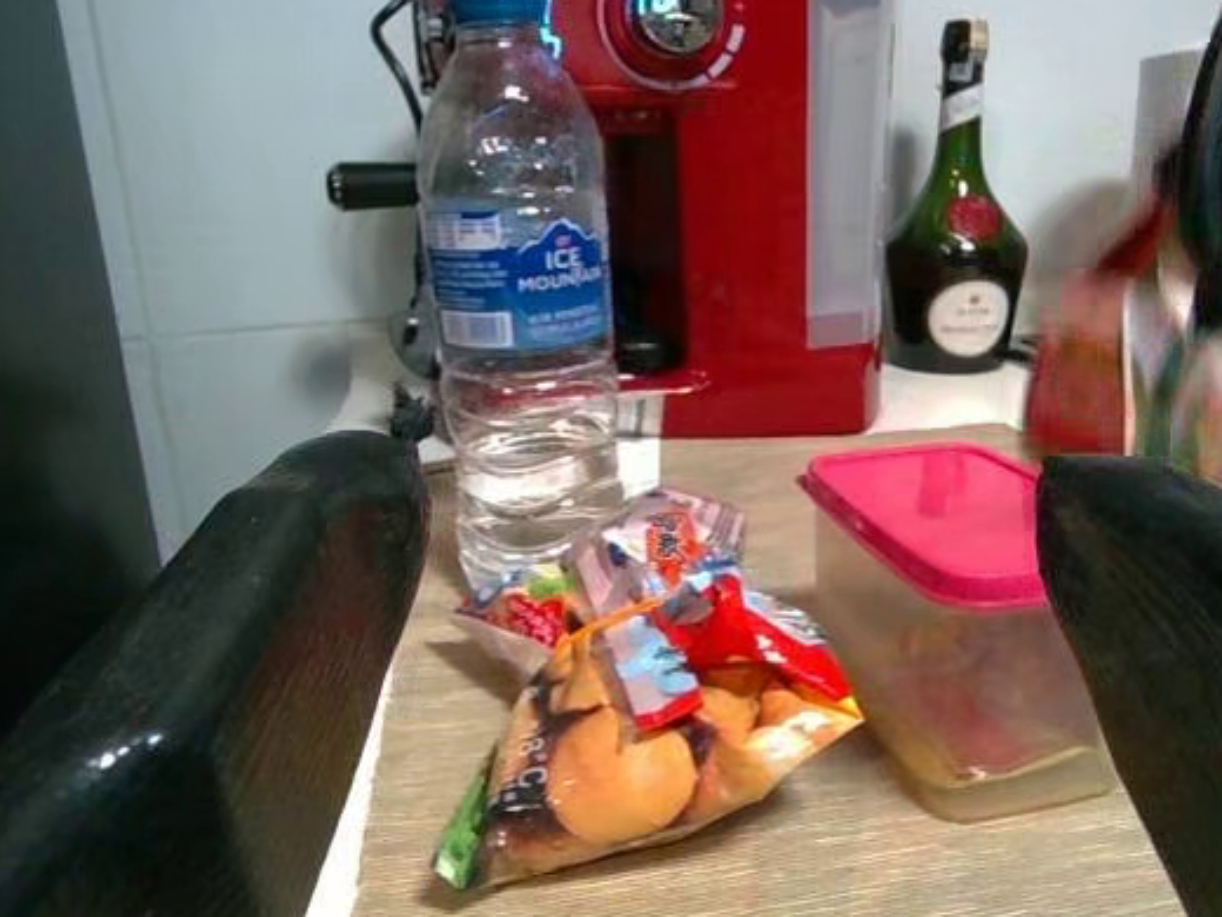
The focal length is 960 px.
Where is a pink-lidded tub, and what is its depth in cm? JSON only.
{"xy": [936, 614], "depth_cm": 22.1}
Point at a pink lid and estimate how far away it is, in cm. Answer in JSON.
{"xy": [945, 511], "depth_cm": 25.1}
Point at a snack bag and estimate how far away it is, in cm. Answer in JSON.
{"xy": [581, 786], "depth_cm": 21.0}
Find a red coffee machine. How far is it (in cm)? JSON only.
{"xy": [722, 41], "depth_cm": 47.7}
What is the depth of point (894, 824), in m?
0.236
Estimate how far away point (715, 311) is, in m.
0.520
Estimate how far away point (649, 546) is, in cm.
28.7
